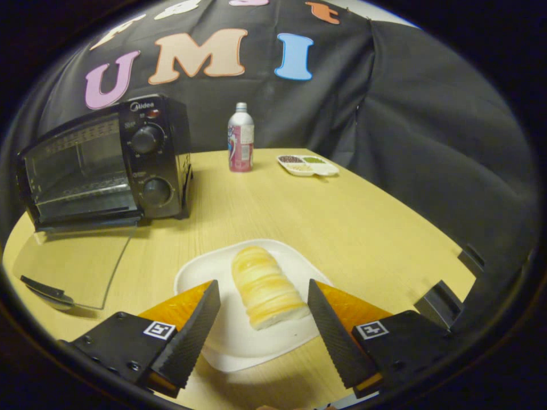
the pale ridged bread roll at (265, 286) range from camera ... 138 millimetres
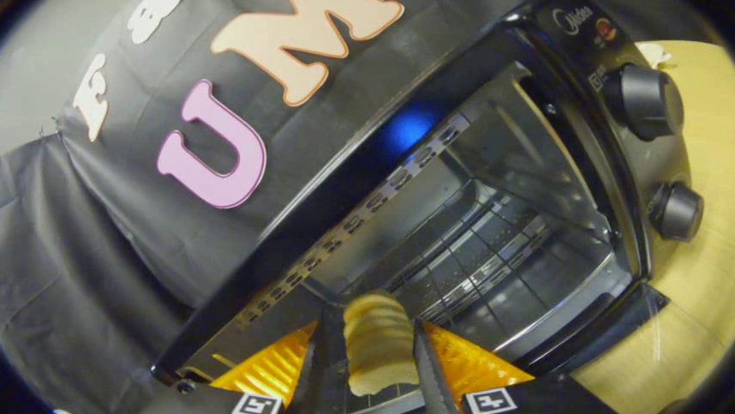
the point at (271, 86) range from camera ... 504 millimetres
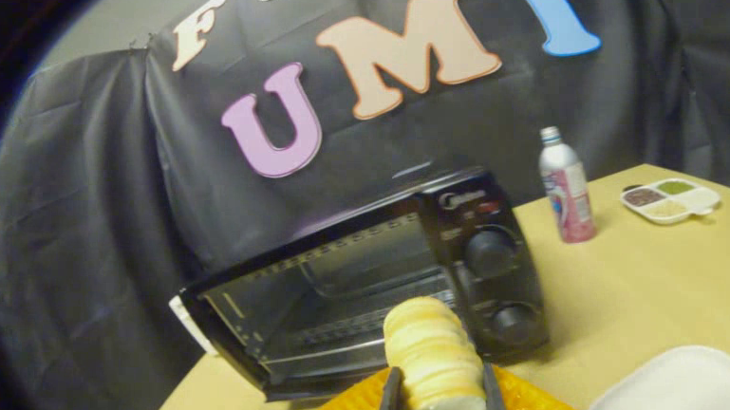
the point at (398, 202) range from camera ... 217 millimetres
